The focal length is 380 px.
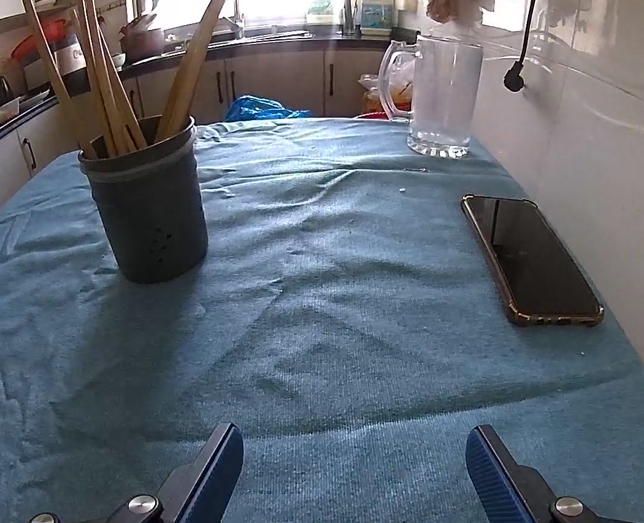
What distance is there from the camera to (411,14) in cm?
128.1

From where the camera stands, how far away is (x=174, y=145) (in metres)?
0.215

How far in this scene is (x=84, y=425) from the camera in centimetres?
16.4

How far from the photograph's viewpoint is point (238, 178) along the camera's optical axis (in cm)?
38.7

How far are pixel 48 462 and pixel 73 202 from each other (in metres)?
0.336

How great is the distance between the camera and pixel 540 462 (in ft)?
0.463

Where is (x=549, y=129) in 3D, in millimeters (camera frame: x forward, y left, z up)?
(500, -353, 230)

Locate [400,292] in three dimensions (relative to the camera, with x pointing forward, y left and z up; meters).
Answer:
(0.244, -0.052, -0.020)

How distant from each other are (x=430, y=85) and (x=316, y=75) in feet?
3.451

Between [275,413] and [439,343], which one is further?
[439,343]

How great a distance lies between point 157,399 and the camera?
7.08 inches

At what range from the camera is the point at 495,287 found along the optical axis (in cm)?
24.8

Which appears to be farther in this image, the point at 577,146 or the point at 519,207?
the point at 577,146

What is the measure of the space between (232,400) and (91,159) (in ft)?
0.616

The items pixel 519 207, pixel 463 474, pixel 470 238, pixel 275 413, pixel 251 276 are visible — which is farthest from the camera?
pixel 519 207

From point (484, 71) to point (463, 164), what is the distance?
0.473 meters

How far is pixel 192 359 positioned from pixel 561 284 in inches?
10.12

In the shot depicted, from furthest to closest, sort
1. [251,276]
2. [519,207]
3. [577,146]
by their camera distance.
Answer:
[577,146] → [519,207] → [251,276]

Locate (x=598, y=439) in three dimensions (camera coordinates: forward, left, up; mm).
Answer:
(146, -150, -90)

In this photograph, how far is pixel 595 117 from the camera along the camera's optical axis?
0.382 metres

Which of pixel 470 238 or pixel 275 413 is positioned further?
pixel 470 238

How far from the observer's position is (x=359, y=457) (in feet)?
0.504

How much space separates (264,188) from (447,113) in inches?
9.36
